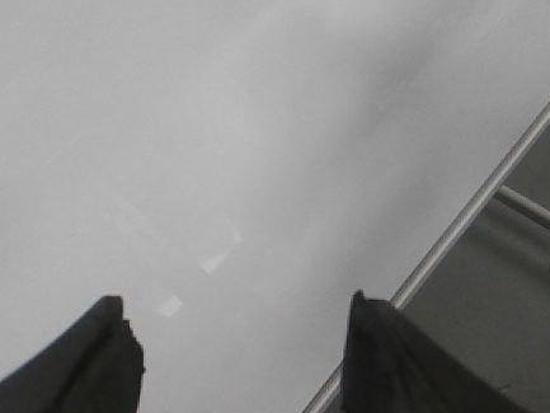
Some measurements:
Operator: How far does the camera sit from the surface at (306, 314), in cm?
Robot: 45.2 centimeters
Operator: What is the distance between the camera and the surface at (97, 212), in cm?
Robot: 33.6 centimeters
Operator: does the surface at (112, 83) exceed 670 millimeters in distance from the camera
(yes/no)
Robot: no
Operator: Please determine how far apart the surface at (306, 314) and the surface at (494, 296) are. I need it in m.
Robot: 1.010 meters
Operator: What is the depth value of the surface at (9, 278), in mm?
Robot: 313 millimeters
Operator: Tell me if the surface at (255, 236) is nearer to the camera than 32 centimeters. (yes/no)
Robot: no
